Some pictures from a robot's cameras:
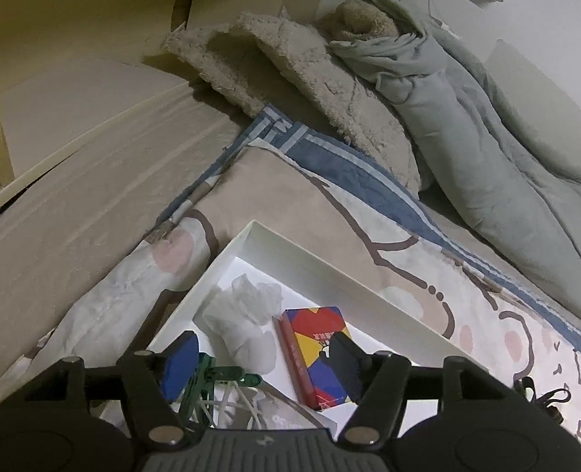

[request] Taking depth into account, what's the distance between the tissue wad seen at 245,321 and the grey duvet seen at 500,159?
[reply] approximately 615 millimetres
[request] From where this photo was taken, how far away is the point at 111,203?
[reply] approximately 312 millimetres
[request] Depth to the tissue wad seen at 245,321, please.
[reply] approximately 240 millimetres
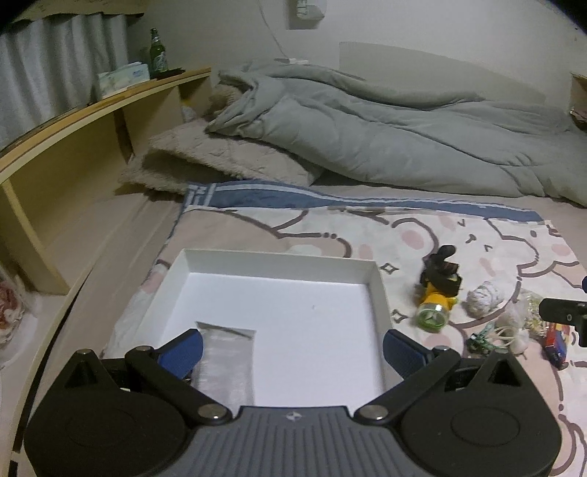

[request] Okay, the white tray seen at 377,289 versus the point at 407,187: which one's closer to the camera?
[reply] the white tray seen at 377,289
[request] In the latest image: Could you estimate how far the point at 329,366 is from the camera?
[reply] approximately 330 millimetres
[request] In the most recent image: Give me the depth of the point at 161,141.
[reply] approximately 548 millimetres
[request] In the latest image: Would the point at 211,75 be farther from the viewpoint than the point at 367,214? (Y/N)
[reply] Y
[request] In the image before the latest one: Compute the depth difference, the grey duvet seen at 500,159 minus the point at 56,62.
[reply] approximately 138 millimetres
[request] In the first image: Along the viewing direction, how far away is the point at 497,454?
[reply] approximately 45 millimetres
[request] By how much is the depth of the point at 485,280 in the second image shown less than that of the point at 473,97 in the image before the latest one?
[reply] 179 millimetres
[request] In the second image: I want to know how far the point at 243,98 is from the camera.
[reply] approximately 533 millimetres
